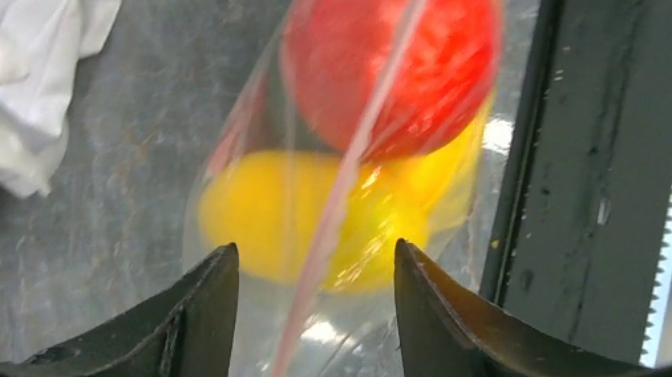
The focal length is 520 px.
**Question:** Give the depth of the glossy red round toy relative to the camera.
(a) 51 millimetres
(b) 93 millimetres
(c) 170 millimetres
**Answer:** (c)

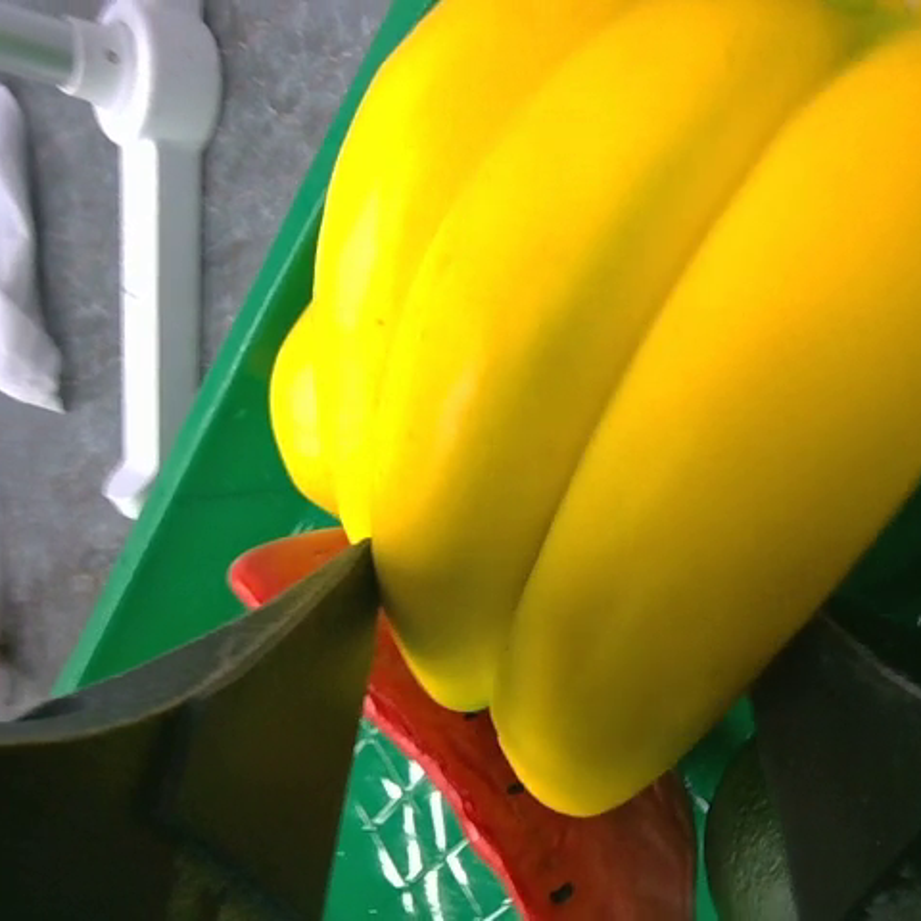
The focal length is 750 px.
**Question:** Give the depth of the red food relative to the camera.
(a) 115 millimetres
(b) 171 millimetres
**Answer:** (b)

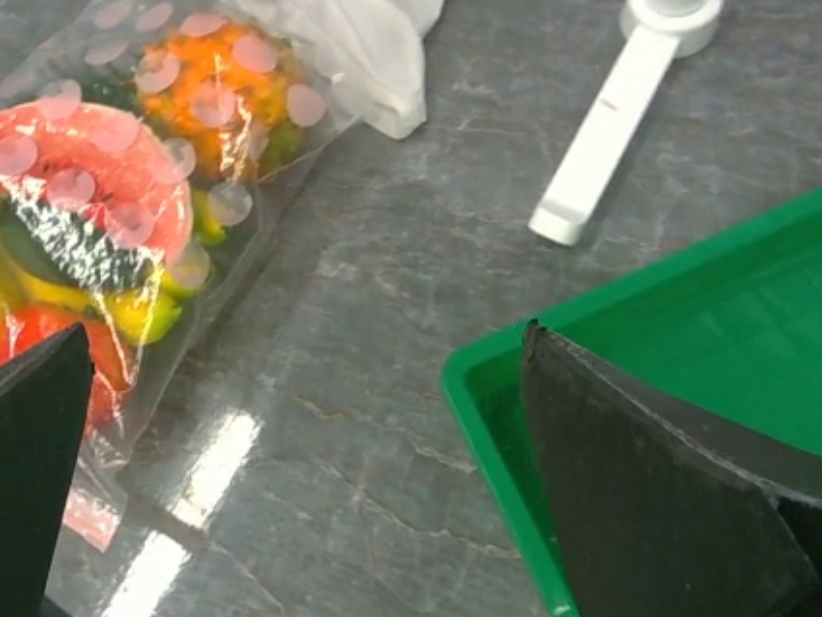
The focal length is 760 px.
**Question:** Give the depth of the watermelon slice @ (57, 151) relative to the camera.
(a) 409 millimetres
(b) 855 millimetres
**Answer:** (a)

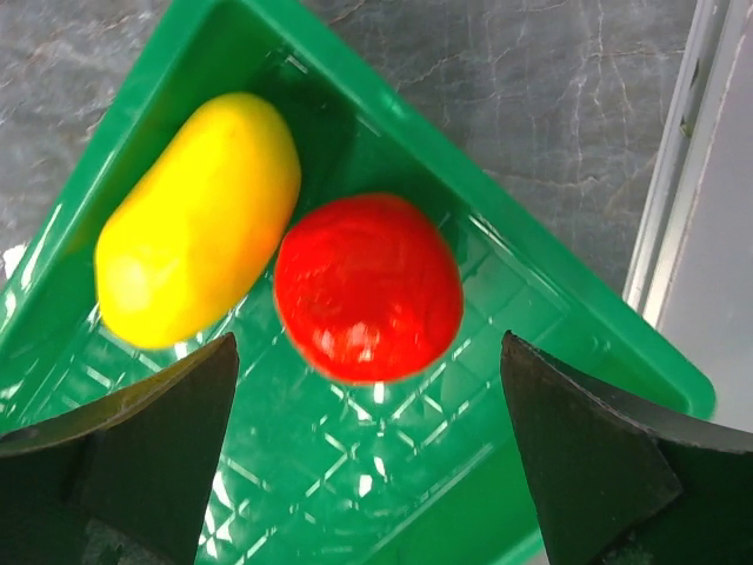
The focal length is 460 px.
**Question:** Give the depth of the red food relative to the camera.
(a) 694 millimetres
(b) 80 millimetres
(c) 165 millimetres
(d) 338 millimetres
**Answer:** (c)

